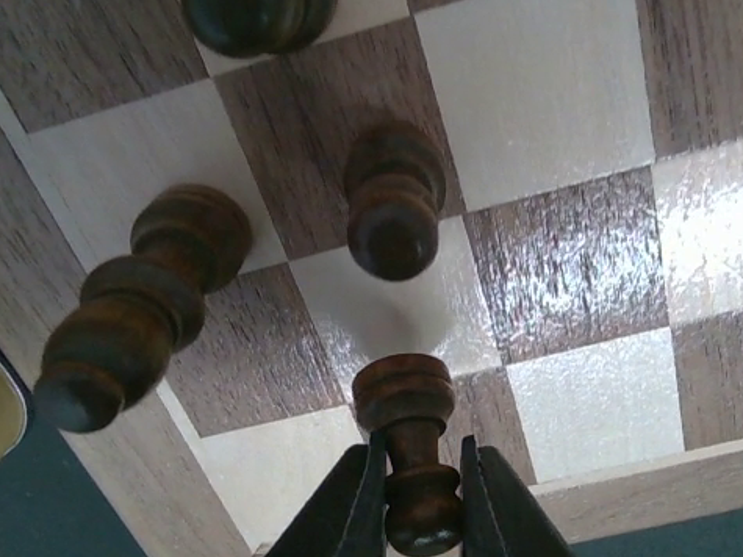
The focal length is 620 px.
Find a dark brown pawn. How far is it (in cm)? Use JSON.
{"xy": [139, 313], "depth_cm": 6.8}
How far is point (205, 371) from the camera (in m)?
0.110
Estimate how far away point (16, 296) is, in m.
0.102
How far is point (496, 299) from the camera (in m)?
0.104
